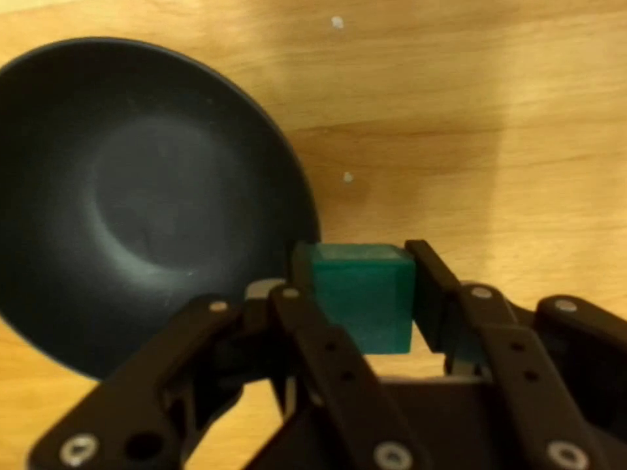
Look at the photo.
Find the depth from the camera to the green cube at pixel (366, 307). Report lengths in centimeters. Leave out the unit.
15.5

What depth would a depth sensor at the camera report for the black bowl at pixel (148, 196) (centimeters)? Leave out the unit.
26.3

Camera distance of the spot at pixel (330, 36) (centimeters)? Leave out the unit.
23.1

